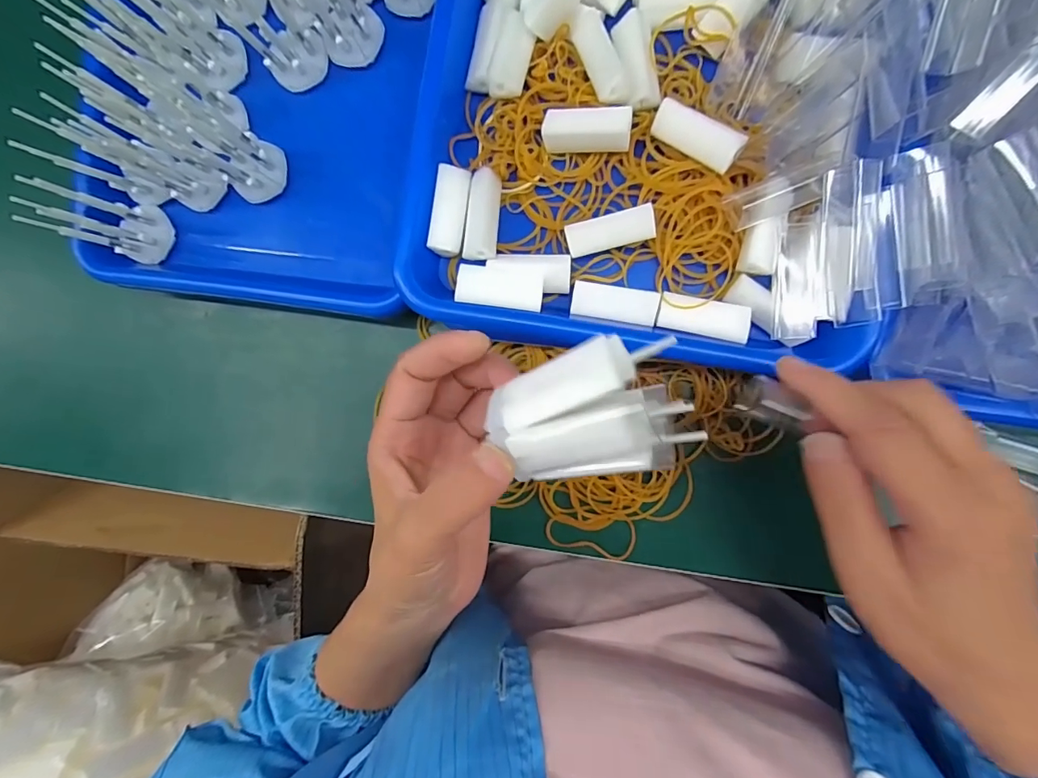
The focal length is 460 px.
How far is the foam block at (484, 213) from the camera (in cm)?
25.2
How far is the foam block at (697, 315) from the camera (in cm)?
24.1
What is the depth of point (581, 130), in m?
0.24
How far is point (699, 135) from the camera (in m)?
0.23
